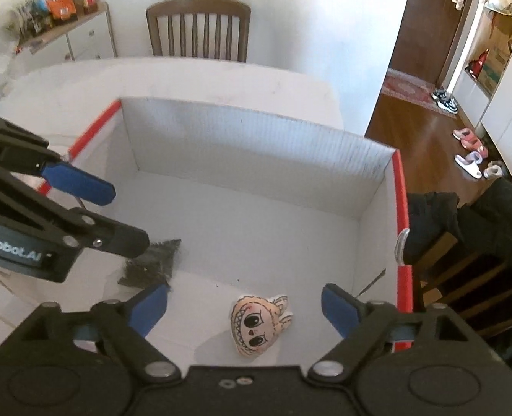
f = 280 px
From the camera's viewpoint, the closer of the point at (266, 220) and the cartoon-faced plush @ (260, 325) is the cartoon-faced plush @ (260, 325).
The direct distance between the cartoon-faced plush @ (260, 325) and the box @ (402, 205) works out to 13.9 cm.
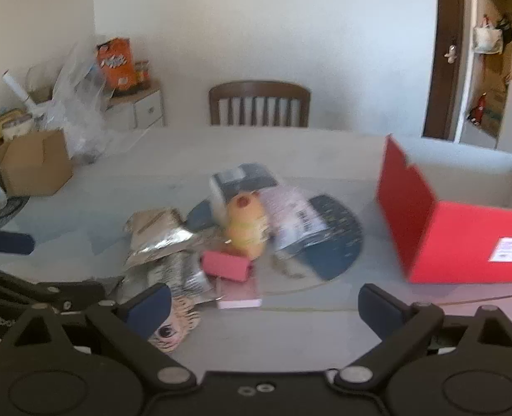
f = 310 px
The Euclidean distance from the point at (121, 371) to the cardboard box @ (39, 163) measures 57.4 cm.
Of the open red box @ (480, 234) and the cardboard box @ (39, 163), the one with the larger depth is the cardboard box.
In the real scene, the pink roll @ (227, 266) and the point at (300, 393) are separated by 27.1 cm, point to point.
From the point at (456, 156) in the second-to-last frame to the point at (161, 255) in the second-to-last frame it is 210.0 cm.
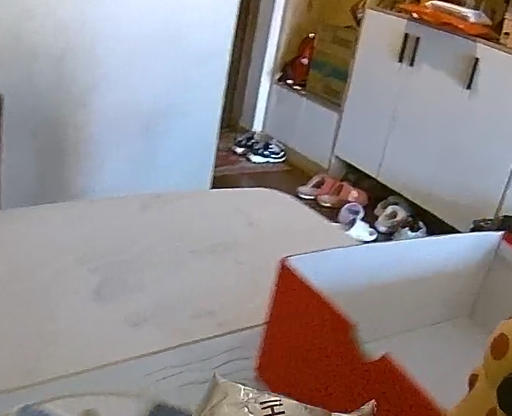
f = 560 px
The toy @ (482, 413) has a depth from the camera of 19.8 cm.
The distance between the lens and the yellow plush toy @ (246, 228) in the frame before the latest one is 32.6 cm.
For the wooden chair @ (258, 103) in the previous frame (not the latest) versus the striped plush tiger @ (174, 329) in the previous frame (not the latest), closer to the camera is the striped plush tiger.
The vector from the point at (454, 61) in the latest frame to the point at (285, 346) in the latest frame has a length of 214.9 cm.
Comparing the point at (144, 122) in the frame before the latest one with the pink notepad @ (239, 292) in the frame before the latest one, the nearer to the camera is the pink notepad @ (239, 292) in the frame before the latest one.
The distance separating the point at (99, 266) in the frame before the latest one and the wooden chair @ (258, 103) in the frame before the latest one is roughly 118.8 cm.
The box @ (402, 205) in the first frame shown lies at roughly 19.0 cm from the camera.
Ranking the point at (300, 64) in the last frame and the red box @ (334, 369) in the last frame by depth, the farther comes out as the point at (300, 64) in the last frame.
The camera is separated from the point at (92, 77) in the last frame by 127.2 cm.
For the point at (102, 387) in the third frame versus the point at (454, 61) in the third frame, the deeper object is the point at (454, 61) in the third frame.
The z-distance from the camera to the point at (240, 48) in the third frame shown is 330.8 cm.
